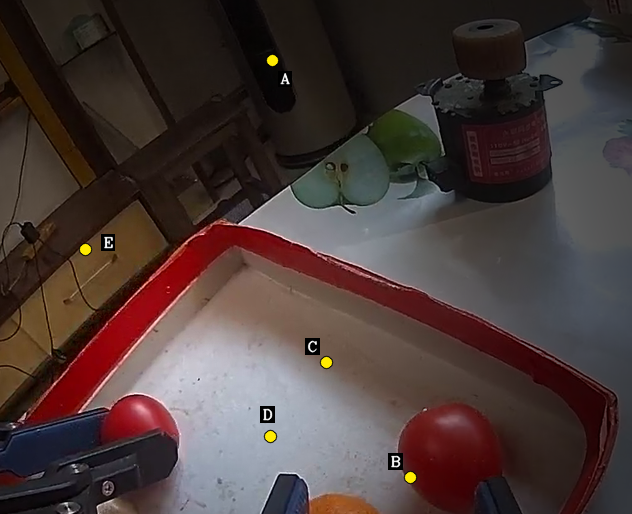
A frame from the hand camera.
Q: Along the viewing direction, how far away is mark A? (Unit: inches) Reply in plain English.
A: The range from the camera to mark A is 69.5 inches.
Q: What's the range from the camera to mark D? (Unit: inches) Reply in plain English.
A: Mark D appears at a camera distance of 7.4 inches.
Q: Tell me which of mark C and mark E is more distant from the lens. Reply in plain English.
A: Between mark C and mark E, the object deeper in the scene is mark E.
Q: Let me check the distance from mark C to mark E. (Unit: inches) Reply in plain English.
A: A straight line from mark C to mark E would be 61.1 inches long.
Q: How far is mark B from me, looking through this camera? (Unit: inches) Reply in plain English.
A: By my estimate, mark B is 5.4 inches from the camera.
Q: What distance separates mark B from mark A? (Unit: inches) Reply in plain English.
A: Mark A lies at a distance from mark B of about 71.5 inches.
